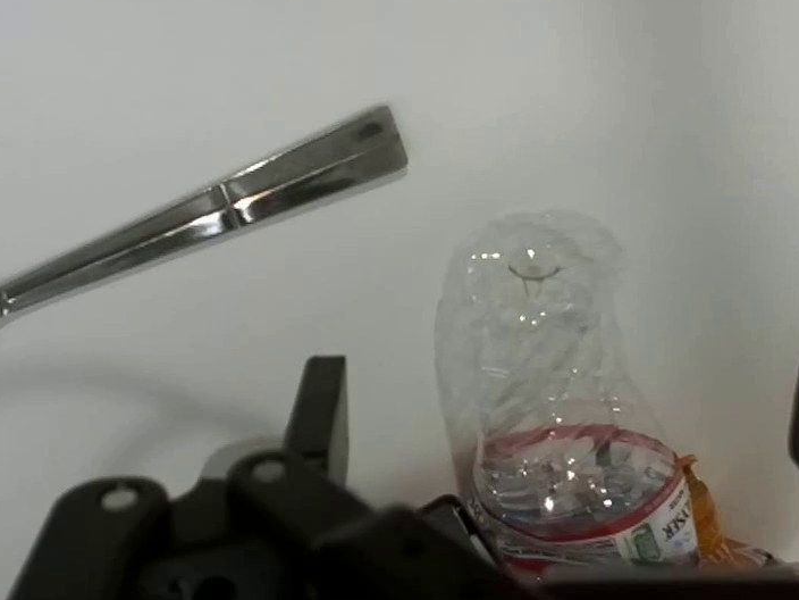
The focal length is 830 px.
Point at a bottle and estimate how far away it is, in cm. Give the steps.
Location: (571, 475)
Endpoints: (450, 433), (630, 380)
Apparent span = sqrt((630 - 450)^2 + (433 - 380)^2) = 188 px
Physical span: about 7.7 cm
Distance from the camera = focal length * physical span / apparent span = 830 * 7.7 / 188 = 34.0 cm
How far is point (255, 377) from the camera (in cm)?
27.5
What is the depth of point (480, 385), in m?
0.310
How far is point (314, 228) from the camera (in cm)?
26.1
